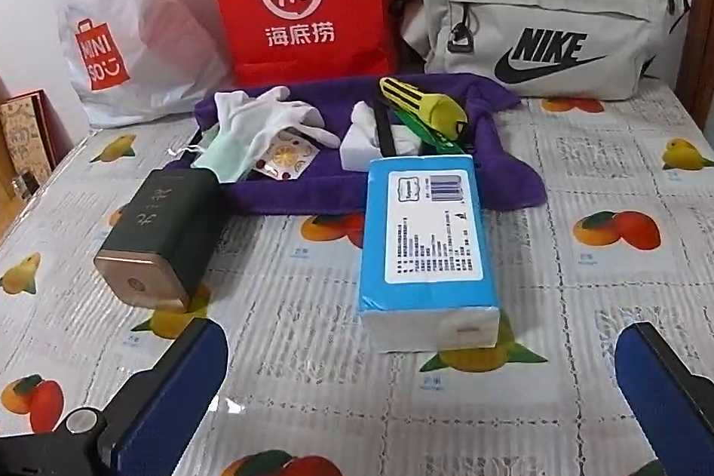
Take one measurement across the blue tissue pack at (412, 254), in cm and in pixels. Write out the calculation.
Actual span ≈ 8.6 cm
Opposite edges: (362, 257), (488, 251)
Span in the image = √((488 − 362)² + (257 − 251)²) = 126 px
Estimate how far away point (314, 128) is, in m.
0.491
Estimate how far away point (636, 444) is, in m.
0.246
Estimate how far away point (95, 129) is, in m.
0.604
